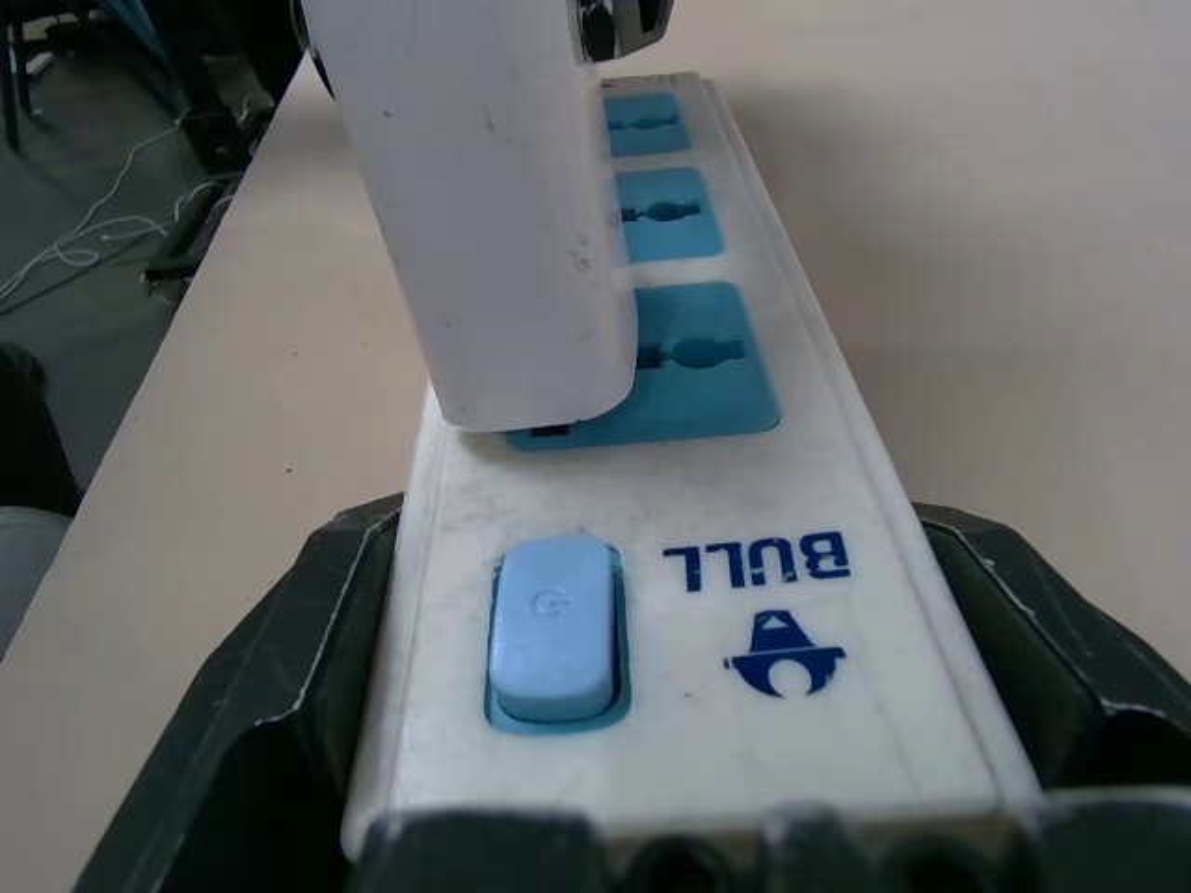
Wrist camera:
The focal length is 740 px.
<question>camera to the power strip distance pls
Report lengths in cm. Answer in JSON.</question>
<answer>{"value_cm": 7.8}</answer>
<question>Give your best guess for how wide the blue switch is. Report lengths in cm. Answer in JSON.</question>
<answer>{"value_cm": 1.3}</answer>
<question>The blue switch is how far from the power strip? Report lengths in cm. Answer in JSON.</question>
<answer>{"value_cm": 2.5}</answer>
<question>What's the depth to the blue switch? Report lengths in cm. Answer in JSON.</question>
<answer>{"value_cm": 6.6}</answer>
